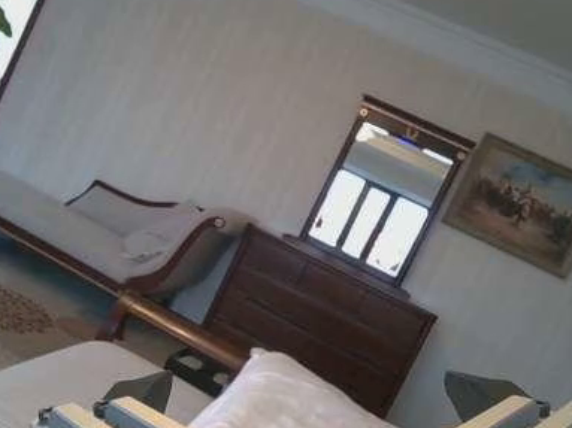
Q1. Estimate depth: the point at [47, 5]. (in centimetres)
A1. Its depth is about 414.2 centimetres.

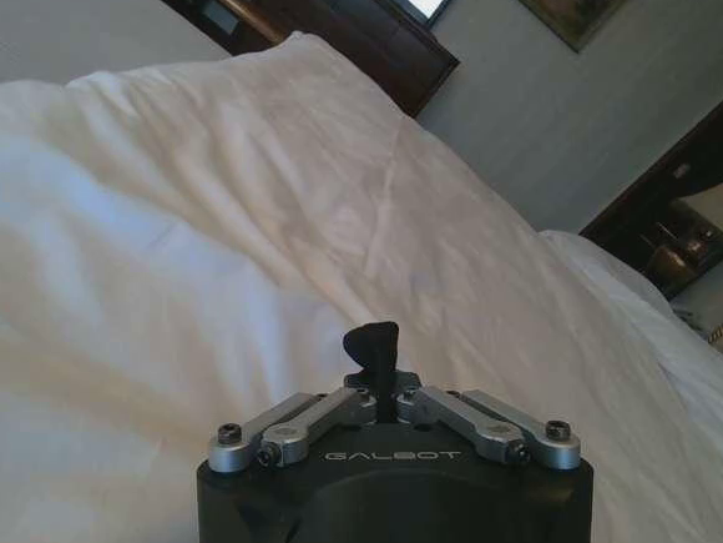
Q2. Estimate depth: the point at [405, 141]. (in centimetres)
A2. Its depth is about 104.9 centimetres.

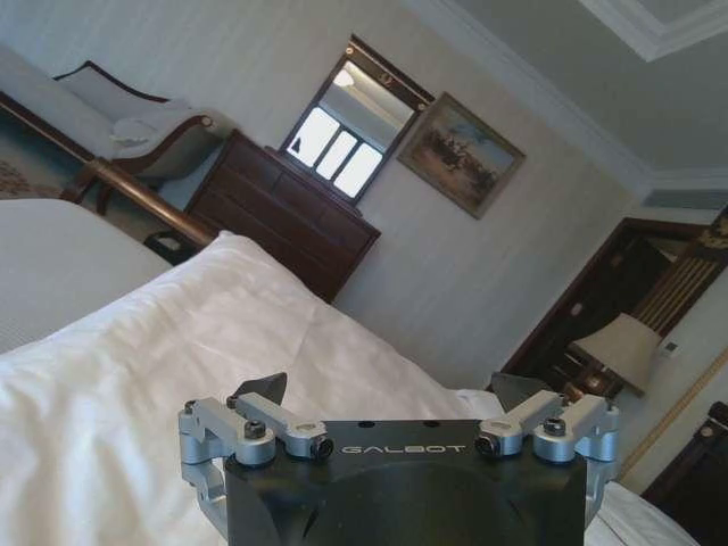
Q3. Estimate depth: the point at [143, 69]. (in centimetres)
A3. Its depth is about 317.0 centimetres.

